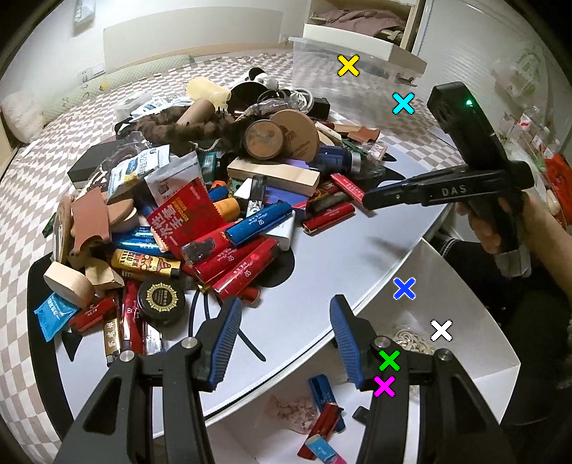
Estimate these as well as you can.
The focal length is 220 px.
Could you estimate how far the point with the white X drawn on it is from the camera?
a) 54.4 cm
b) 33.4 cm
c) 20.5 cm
c
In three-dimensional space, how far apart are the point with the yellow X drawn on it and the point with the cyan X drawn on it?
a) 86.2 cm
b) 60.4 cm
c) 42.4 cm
b
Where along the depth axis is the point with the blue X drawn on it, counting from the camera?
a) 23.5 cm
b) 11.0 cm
a
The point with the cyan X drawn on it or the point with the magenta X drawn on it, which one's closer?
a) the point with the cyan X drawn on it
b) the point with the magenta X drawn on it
b
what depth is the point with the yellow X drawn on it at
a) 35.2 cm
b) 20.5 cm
a
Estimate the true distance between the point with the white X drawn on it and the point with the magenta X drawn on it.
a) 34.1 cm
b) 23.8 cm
b
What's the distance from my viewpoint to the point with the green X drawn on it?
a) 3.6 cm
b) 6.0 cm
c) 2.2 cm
b
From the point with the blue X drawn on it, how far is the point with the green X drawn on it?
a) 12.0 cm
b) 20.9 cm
b
